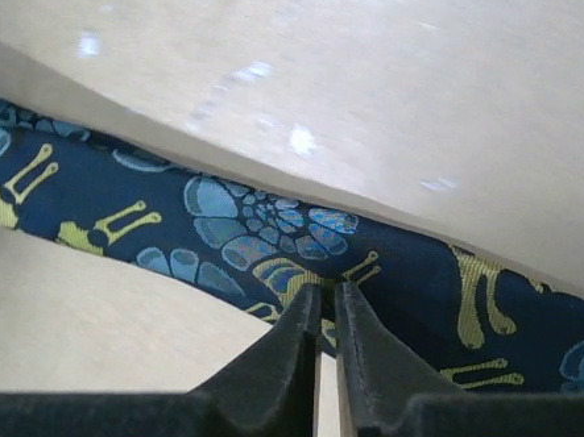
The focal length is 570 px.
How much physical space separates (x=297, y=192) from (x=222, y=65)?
0.039 metres

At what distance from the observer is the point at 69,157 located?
0.170 metres

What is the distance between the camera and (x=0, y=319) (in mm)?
225

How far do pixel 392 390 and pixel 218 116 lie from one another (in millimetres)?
100

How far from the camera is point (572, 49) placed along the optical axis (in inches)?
4.54

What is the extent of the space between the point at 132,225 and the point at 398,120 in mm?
82

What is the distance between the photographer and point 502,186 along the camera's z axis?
0.129m

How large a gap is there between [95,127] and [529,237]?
12.7cm

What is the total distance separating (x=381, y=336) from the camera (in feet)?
0.338

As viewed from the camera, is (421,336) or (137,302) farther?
(137,302)

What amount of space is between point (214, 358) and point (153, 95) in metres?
0.082

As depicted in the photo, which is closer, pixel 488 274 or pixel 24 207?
pixel 488 274

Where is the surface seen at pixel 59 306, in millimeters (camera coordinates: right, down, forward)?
(-82, 31, 208)

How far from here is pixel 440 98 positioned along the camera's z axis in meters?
0.130

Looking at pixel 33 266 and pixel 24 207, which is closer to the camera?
pixel 24 207

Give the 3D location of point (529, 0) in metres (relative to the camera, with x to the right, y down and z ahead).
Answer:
(0.049, -0.045, 0.117)

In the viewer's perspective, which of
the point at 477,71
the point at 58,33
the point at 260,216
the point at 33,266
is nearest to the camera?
the point at 477,71

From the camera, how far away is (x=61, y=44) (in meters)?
0.174

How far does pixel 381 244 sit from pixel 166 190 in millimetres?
62

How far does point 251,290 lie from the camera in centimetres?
15.9

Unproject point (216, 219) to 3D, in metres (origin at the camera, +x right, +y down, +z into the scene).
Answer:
(-0.020, 0.000, 0.157)

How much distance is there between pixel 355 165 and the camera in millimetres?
144

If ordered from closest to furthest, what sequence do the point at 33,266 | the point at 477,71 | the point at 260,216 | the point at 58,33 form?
the point at 477,71 < the point at 260,216 < the point at 58,33 < the point at 33,266
